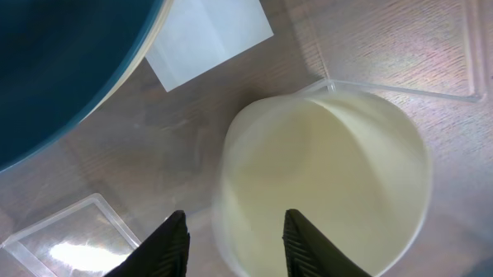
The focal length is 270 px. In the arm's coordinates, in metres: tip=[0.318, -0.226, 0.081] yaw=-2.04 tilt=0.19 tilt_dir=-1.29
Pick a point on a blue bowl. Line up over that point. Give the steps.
Blue bowl: pixel (29, 80)
Going straight down, the gripper lands at: (218, 136)
Error right in the image: about -0.076 m
Error up in the image: about 0.047 m
Image right, in the arm's axes = (cos(yaw), sin(yaw)) = (cos(-2.04), sin(-2.04)) = (-0.452, -0.892)
Image up, in the arm's axes = (-sin(yaw), cos(yaw)) = (0.892, -0.452)
Move = error right * image right + error up * image up = -0.076 * (-0.452, -0.892) + 0.047 * (0.892, -0.452) = (0.076, 0.047) m
New position = tip + move = (0.318, -0.226) + (0.076, 0.047) = (0.394, -0.179) m
Distance to move = sqrt(0.076^2 + 0.047^2) = 0.089 m
Lined up before the move (within 0.02 m)? 0.089 >= 0.02, so no
